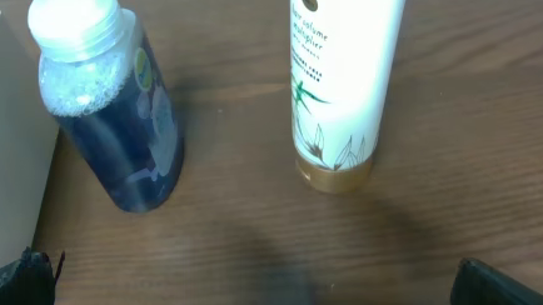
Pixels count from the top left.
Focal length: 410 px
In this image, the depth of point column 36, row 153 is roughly 0.268m.
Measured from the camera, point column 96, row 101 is 0.186m away.
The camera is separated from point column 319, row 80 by 0.185m.
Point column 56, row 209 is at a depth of 0.260m.
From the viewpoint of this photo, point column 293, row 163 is 0.270m away.
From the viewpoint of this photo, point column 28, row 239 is 0.244m away.
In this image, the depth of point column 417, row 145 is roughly 0.271m.
